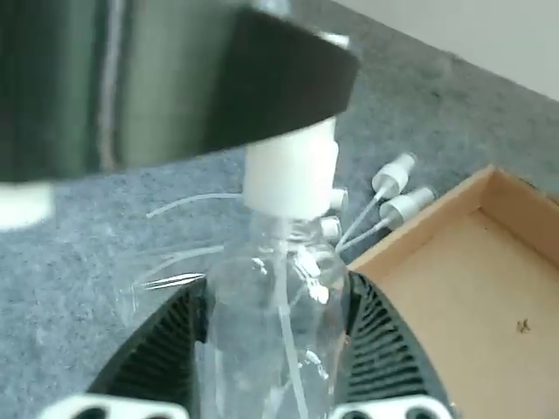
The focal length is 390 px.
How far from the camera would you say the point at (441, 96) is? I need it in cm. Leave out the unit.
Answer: 38.2
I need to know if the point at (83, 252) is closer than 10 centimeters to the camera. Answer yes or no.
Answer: No.
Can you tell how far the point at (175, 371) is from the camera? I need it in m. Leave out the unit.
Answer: 0.082
